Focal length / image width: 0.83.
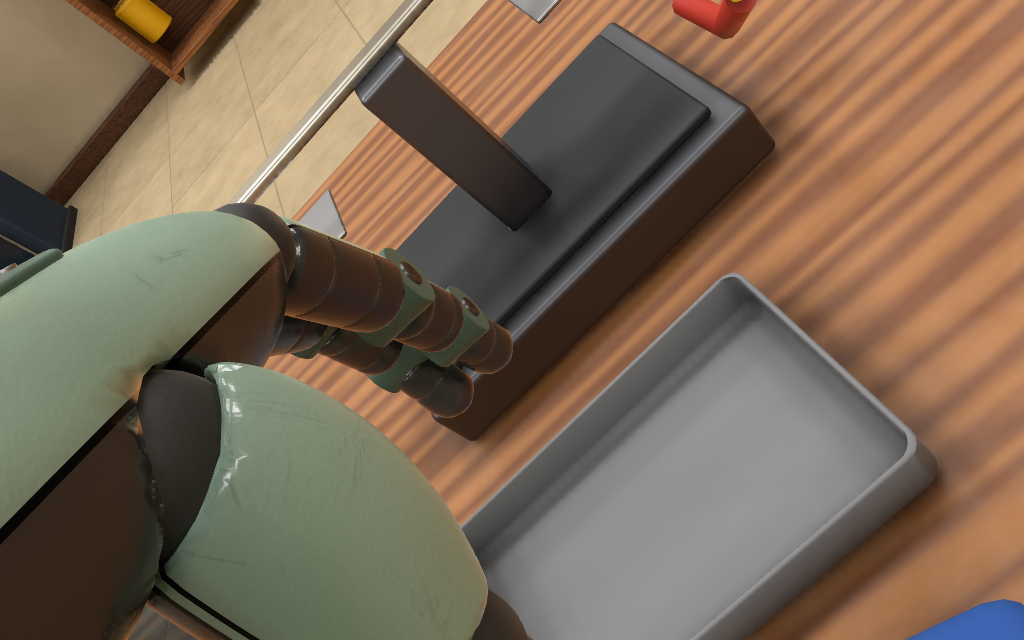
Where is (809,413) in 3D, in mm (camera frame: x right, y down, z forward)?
(138, 43, 394)

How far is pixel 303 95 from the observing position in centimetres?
349.8

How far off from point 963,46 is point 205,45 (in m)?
5.320

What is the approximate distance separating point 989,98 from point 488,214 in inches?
11.69

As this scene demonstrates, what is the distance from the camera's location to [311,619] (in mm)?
76

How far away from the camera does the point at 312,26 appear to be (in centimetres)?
387.8

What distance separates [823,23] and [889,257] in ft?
0.614

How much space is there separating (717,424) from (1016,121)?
201 millimetres

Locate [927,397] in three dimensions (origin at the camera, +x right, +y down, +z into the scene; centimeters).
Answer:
(17.8, 3.3, 36.5)

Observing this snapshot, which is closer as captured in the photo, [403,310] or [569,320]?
[403,310]

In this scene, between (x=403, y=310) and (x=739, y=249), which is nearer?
(x=403, y=310)

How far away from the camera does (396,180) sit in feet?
2.610

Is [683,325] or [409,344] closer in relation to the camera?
[409,344]

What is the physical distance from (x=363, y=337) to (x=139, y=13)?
5137 mm

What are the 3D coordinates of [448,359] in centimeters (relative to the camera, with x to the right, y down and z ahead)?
(-1.3, 0.8, 17.3)

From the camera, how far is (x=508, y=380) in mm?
520

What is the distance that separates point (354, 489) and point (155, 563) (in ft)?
0.058

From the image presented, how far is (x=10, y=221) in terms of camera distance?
4.594 metres

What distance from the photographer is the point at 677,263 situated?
50.2 centimetres

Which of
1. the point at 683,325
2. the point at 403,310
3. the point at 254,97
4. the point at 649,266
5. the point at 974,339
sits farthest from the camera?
the point at 254,97

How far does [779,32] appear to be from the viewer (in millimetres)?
542

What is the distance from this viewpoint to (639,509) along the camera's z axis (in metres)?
0.431

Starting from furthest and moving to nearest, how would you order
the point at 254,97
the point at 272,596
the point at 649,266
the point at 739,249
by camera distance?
the point at 254,97 → the point at 649,266 → the point at 739,249 → the point at 272,596
